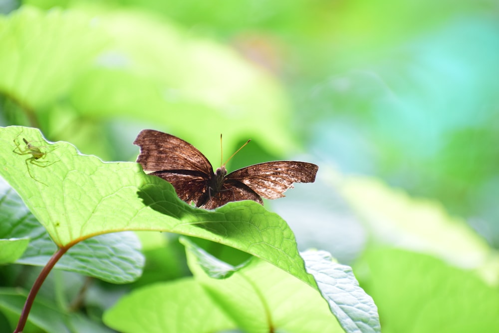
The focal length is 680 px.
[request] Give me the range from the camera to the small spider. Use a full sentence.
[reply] The range from the camera to the small spider is 17.7 centimeters.
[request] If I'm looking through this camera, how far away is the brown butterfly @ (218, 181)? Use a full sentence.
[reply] The distance from the camera to the brown butterfly @ (218, 181) is 20.0 centimeters.
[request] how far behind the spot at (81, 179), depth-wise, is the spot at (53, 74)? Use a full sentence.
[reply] The depth gap between the spot at (81, 179) and the farther spot at (53, 74) is 9.9 centimeters.
